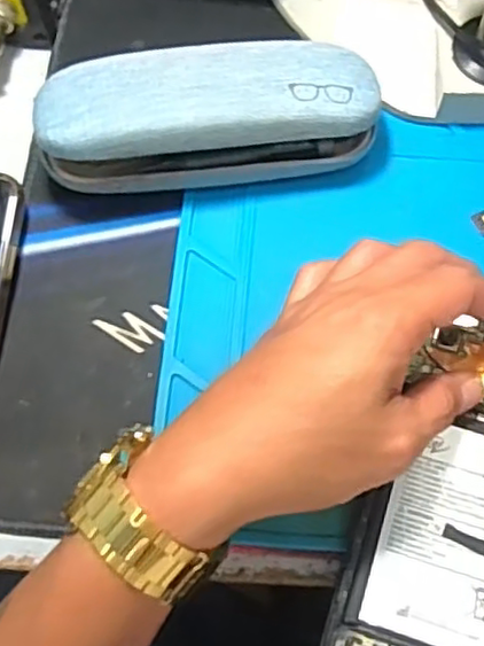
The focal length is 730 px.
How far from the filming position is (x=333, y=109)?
12.62 inches

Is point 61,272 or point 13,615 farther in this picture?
point 61,272

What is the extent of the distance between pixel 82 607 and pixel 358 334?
0.131m

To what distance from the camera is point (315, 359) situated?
26.3 centimetres

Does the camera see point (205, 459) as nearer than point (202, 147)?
Yes

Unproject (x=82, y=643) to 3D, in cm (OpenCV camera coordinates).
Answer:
(-5.3, 10.6, 25.4)

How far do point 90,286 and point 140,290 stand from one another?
0.95 inches

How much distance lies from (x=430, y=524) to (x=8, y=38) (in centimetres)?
31.1

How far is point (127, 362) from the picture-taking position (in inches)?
13.23

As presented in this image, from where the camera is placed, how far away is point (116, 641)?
10.19 inches

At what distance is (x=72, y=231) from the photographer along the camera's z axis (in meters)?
0.360

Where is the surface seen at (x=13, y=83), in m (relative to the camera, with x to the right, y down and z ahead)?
(-0.123, -0.130, 0.393)

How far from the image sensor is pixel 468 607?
0.954 ft

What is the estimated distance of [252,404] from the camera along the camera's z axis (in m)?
0.259

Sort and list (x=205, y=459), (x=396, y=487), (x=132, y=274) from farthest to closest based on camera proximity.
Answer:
1. (x=132, y=274)
2. (x=396, y=487)
3. (x=205, y=459)

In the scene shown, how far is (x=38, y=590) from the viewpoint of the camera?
26.0 centimetres

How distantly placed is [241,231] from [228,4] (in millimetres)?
139

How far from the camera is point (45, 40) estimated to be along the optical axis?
1.269 feet

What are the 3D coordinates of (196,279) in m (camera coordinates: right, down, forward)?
(-0.021, -0.021, 0.346)

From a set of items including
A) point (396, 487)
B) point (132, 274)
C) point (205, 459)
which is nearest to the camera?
point (205, 459)

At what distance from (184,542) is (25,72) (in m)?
0.272

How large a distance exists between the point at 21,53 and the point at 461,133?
0.781ft

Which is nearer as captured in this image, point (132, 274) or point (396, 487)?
point (396, 487)
